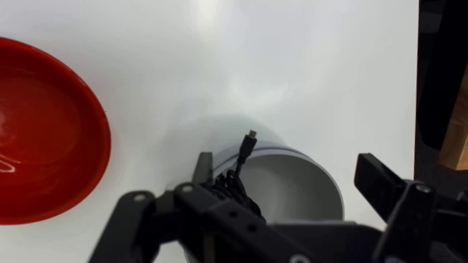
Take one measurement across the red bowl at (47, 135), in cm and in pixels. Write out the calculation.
Actual span ≈ 14.4 cm
Edges: (55, 58), (55, 216)
Span in the image = 216 − 58 = 158 px
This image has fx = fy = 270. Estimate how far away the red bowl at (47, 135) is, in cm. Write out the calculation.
Distance = focal length × actual span ÷ span in the image = 270 × 14.4 ÷ 158 = 24.6 cm
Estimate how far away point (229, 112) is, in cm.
31.5
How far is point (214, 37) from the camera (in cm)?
28.6
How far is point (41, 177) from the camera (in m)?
0.275
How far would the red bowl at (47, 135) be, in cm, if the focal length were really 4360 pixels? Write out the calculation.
Distance = focal length × actual span ÷ span in the image = 4360 × 14.4 ÷ 158 = 397.4 cm
